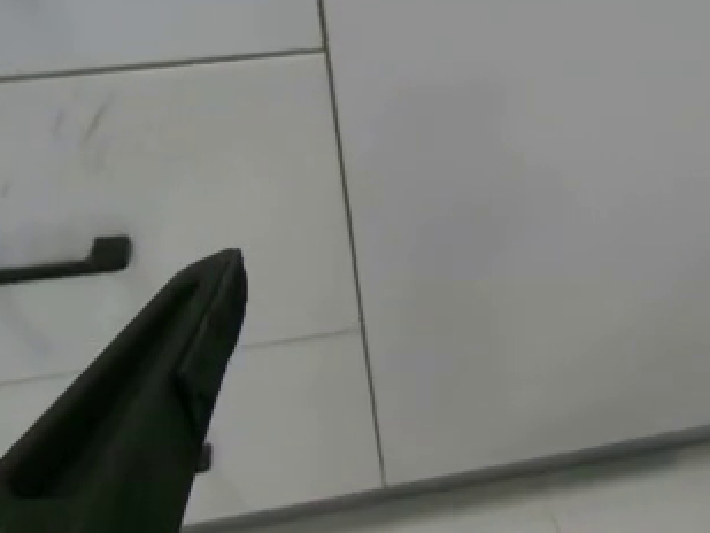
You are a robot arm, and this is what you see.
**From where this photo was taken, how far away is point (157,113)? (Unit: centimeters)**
About 43.6 cm.

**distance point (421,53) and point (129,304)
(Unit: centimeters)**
About 24.7 cm.

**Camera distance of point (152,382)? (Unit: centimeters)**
About 9.9 cm.

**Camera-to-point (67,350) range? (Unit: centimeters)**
About 53.6 cm.

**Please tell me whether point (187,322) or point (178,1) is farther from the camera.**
Point (178,1).

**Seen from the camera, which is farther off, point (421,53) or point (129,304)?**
Point (129,304).

